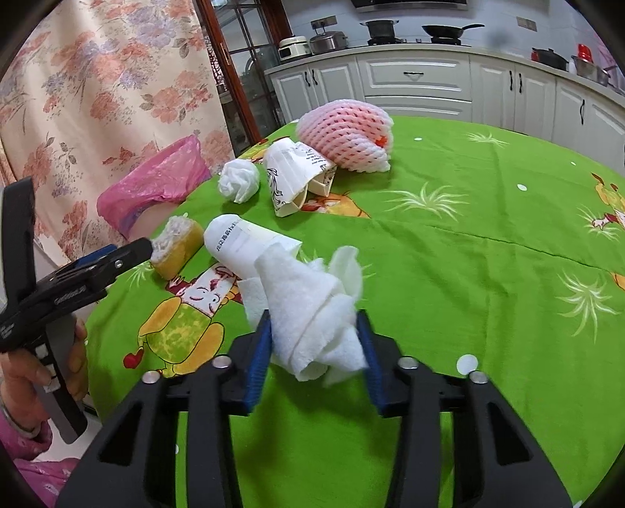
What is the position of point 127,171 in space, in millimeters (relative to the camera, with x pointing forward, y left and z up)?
(447, 475, 220)

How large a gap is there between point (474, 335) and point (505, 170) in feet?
0.682

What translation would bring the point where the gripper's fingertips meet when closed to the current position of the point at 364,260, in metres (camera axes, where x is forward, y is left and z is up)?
(0.036, -0.034, 0.035)

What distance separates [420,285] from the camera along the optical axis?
0.140 meters

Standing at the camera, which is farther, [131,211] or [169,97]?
[169,97]

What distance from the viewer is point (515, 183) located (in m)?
0.176

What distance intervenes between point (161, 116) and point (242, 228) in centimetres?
59.2

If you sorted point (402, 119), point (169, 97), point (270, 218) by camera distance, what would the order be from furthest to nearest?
point (169, 97), point (402, 119), point (270, 218)

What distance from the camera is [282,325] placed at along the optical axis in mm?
104

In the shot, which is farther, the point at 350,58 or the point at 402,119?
the point at 350,58

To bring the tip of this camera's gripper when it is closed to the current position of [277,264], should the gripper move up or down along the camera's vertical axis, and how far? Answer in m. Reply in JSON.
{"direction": "up", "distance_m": 0.033}

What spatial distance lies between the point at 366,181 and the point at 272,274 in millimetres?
162

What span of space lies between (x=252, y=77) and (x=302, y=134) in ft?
6.800

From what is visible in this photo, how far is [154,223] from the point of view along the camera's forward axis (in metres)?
0.317

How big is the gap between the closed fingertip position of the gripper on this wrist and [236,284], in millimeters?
86

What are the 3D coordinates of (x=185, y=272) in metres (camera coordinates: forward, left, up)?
(0.216, 0.128, -0.015)

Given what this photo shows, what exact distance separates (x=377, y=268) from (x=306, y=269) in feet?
0.209

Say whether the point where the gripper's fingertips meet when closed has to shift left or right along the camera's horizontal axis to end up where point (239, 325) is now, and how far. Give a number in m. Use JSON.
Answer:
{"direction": "left", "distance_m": 0.053}

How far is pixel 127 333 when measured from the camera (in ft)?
0.598

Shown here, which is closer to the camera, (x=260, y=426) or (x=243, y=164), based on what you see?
(x=260, y=426)

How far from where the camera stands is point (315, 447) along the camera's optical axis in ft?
0.305

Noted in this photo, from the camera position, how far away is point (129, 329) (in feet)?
0.606

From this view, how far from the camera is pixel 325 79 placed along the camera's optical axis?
1.397 meters

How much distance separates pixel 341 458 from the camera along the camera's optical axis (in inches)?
3.39

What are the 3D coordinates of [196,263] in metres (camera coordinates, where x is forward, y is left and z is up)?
(0.220, 0.117, -0.005)

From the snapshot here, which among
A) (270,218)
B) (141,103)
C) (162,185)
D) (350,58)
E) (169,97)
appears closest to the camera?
(270,218)

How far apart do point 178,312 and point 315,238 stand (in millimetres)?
135
